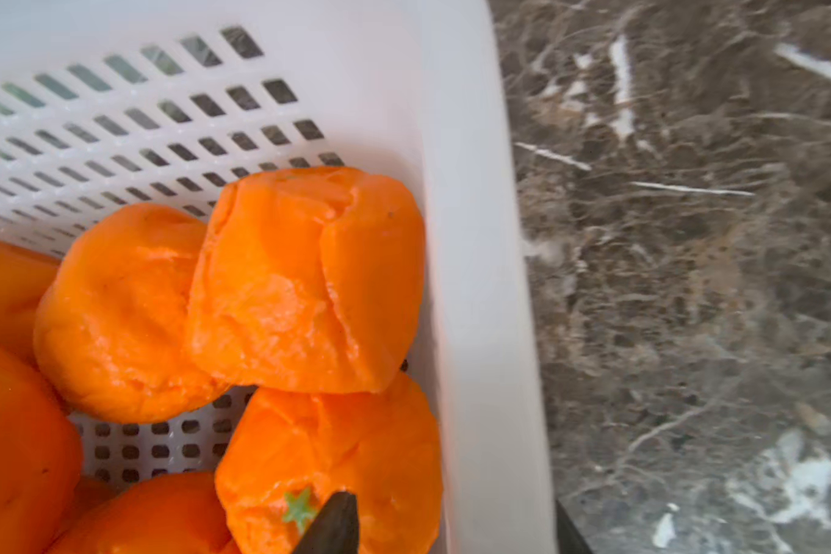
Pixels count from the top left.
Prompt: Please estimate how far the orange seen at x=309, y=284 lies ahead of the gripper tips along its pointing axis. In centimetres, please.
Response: 2.3

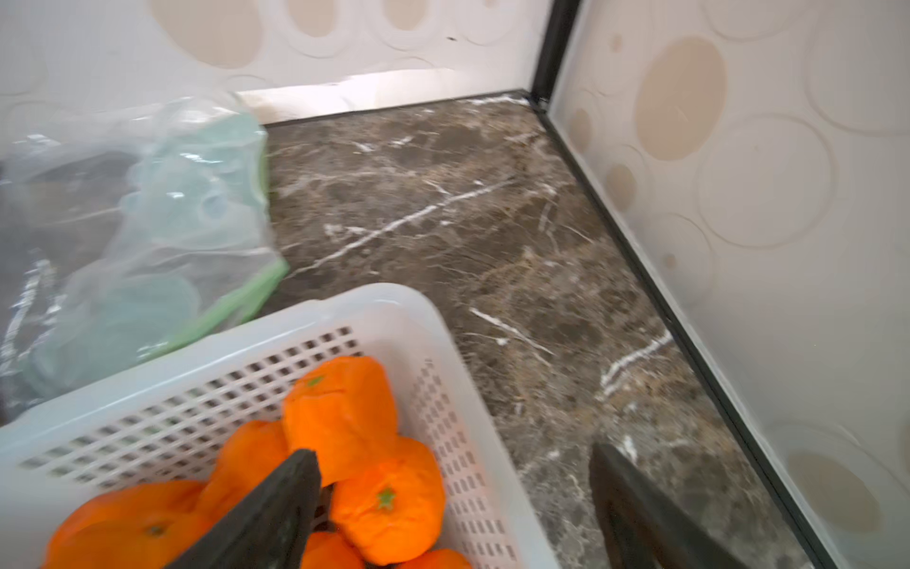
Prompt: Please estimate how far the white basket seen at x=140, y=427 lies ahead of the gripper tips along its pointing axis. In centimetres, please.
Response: 6.5

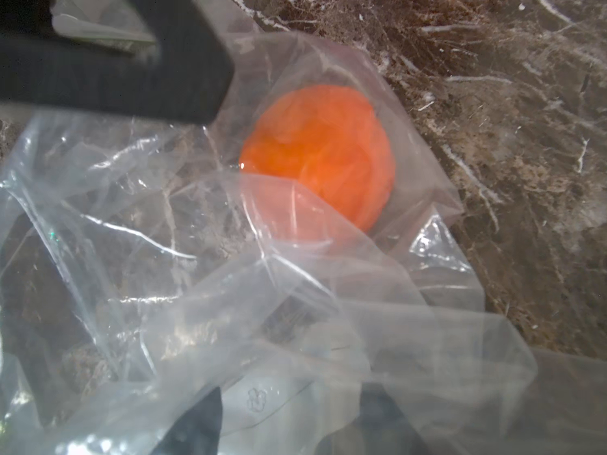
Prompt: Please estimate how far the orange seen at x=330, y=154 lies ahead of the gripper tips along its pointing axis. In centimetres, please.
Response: 5.2

